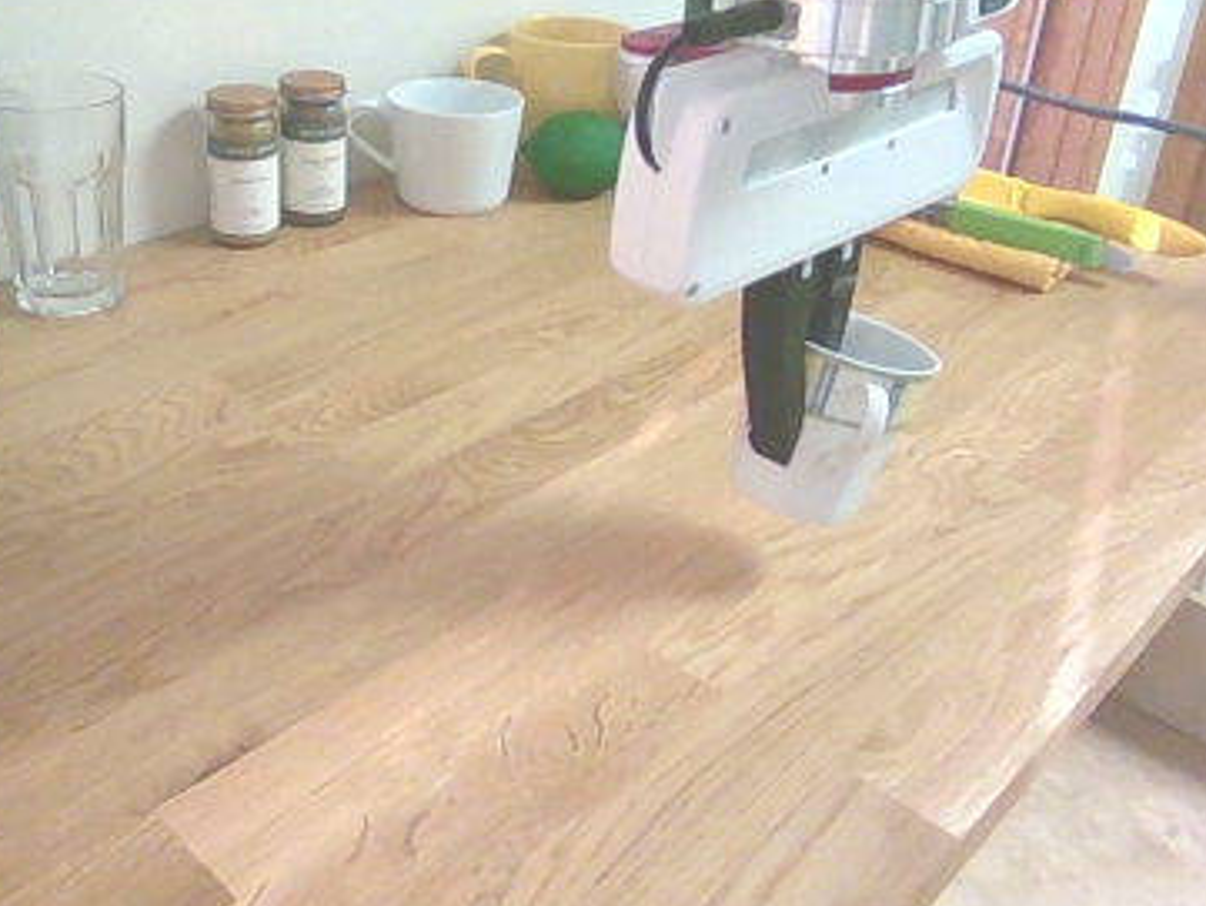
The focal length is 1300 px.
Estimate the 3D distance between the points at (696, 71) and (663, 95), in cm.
1.6
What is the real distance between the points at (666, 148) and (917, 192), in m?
0.150
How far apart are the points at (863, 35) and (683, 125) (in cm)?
7.2
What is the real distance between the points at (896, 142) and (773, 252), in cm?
7.9
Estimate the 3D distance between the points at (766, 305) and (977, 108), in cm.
12.4
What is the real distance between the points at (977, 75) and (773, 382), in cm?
14.8
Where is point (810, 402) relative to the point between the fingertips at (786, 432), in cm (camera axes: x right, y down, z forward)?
0.7, -1.4, -1.2
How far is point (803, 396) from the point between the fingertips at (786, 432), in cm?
2.8
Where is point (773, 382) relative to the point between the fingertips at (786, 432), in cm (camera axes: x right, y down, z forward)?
-1.1, -2.3, -2.1
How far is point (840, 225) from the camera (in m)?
0.492
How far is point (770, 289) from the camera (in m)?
0.506
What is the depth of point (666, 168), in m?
0.429
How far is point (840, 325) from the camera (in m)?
0.530
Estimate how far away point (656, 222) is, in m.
0.436
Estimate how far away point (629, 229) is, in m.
0.446
